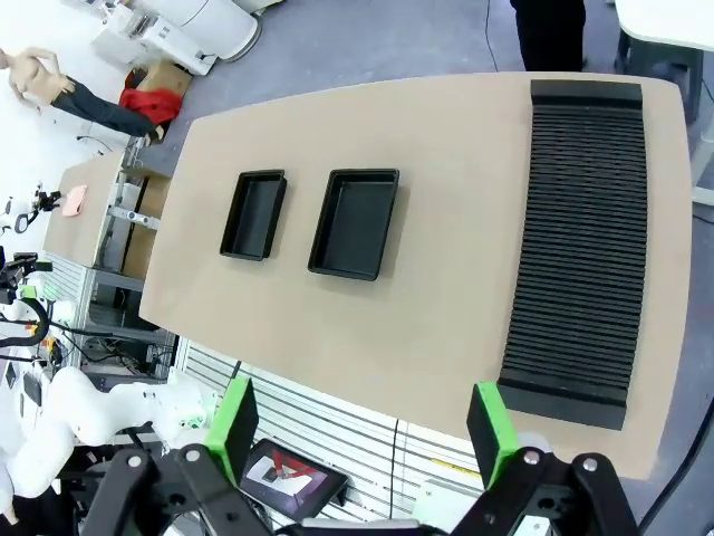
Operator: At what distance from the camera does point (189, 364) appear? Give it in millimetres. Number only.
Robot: 1060
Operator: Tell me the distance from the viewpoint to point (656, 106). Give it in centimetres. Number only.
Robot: 44.9
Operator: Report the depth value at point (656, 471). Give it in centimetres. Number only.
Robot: 96.8
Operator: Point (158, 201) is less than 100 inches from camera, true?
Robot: yes
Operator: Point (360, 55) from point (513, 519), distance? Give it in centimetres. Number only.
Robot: 224.9
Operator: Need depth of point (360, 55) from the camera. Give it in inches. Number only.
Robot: 76.0
